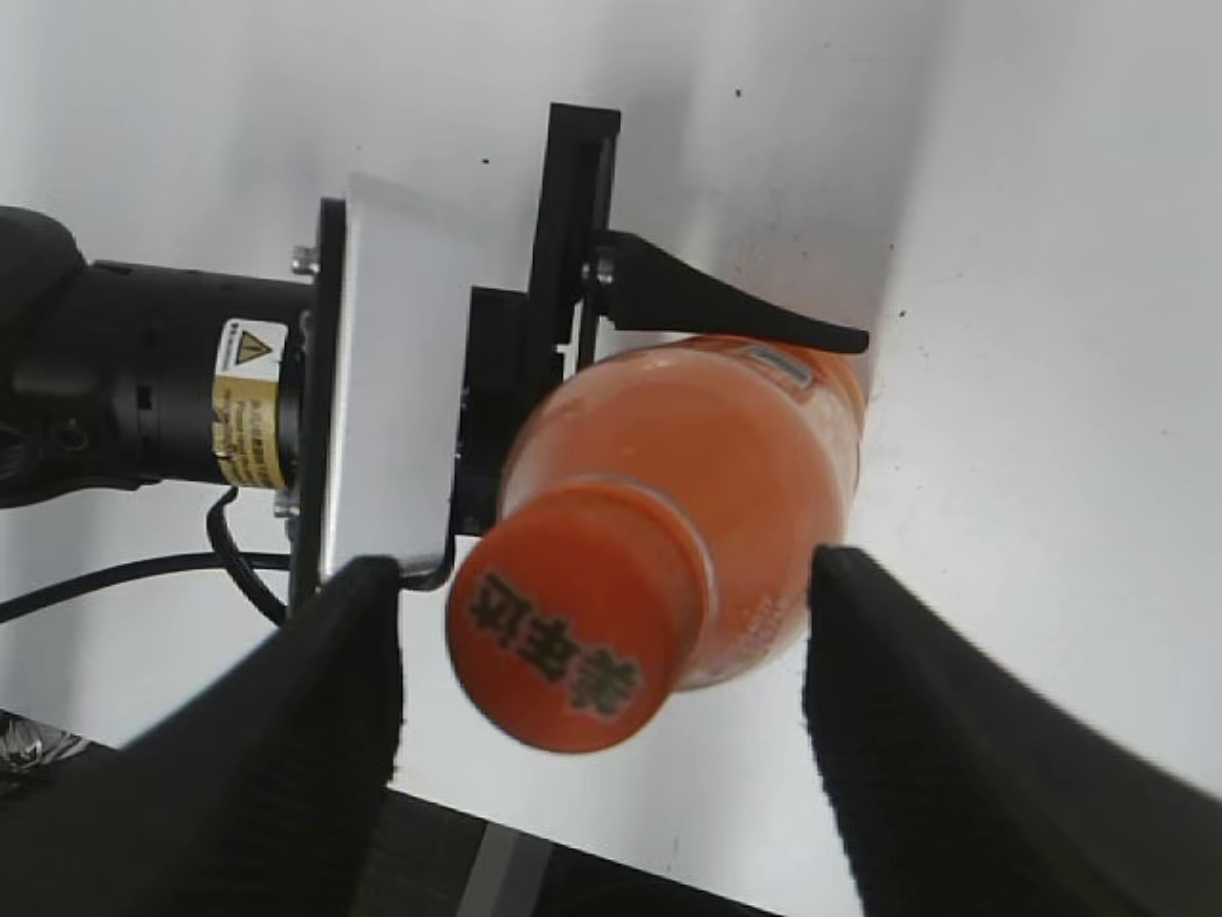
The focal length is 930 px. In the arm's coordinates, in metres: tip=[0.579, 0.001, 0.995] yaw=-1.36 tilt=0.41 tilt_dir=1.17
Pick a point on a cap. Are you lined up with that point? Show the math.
Cap: pixel (569, 644)
Where the gripper would land: (606, 622)
Error right in the image ≈ 0.001 m
Error up in the image ≈ 0.003 m
Image right, in the arm's axes = (cos(yaw), sin(yaw)) = (cos(-1.36), sin(-1.36)) = (0.209, -0.978)
Image up, in the arm's axes = (-sin(yaw), cos(yaw)) = (0.978, 0.209)
Move = error right × image right + error up × image up = 0.001 × (0.209, -0.978) + 0.003 × (0.978, 0.209) = (0.003, 0.000) m
Goal = tip + move = (0.579, 0.001) + (0.003, 0.000) = (0.582, 0.001) m
Length of the move = √(0.003² + 0.000²) = 0.003 m
Lined up (within 0.02 m)? 0.003 < 0.02, so yes
